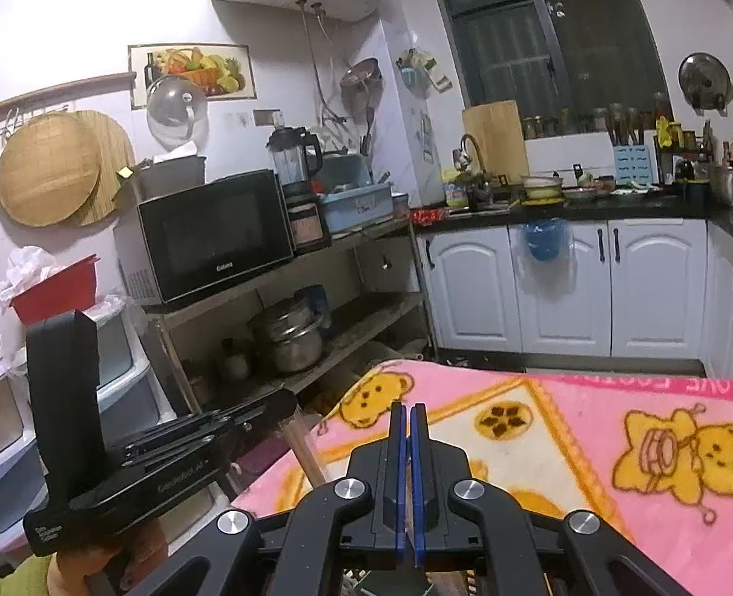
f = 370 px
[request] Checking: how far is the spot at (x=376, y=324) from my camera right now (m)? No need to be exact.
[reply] That's 1.5 m.
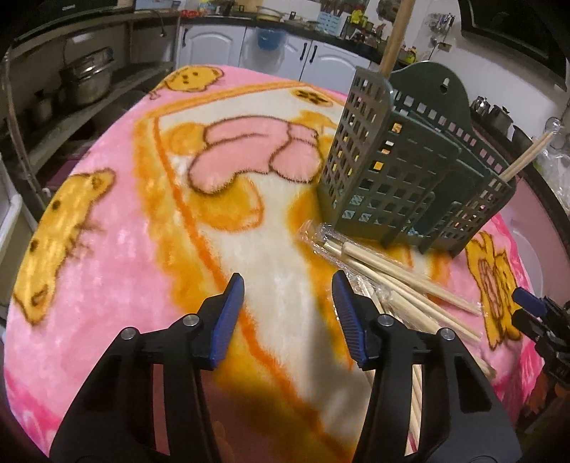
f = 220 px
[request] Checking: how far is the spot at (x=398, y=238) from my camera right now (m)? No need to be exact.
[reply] That's 0.2 m.
